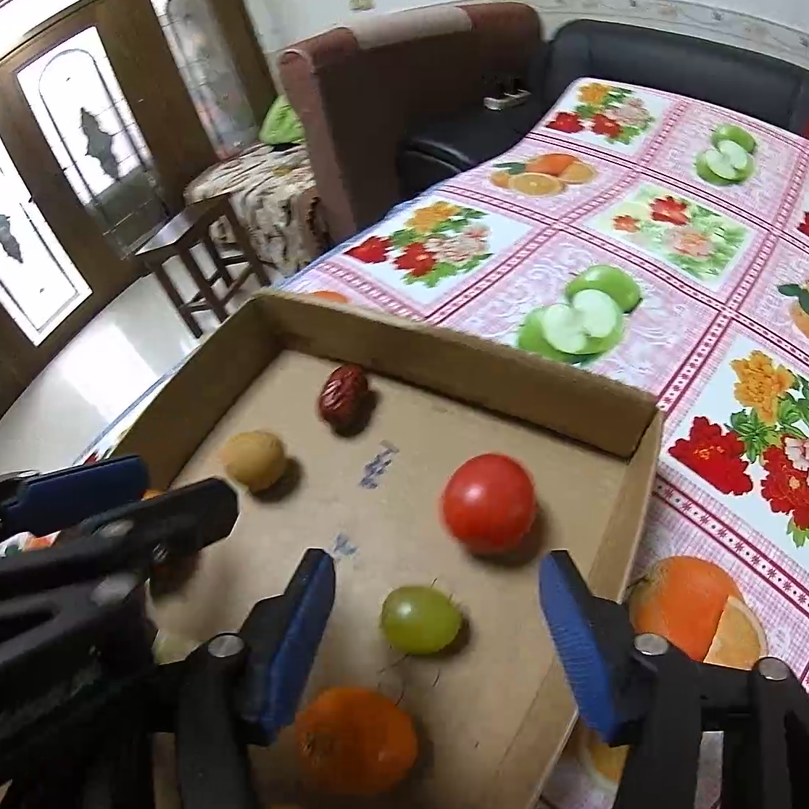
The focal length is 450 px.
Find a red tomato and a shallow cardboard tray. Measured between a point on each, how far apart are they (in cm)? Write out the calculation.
Red tomato: at (488, 499), depth ≈ 13.8 cm
Shallow cardboard tray: at (493, 711), depth ≈ 12.7 cm
Difference in the image plane ≈ 7.1 cm
Depth difference = 13.8 - 12.7 = 1.1 cm
Total distance = sqrt(difference in the image plane^2 + depth difference^2) = sqrt(7.1^2 + 1.1^2) = 7.2 cm
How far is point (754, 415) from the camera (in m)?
0.170
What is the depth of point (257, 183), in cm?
154.2
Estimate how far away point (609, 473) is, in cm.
16.9
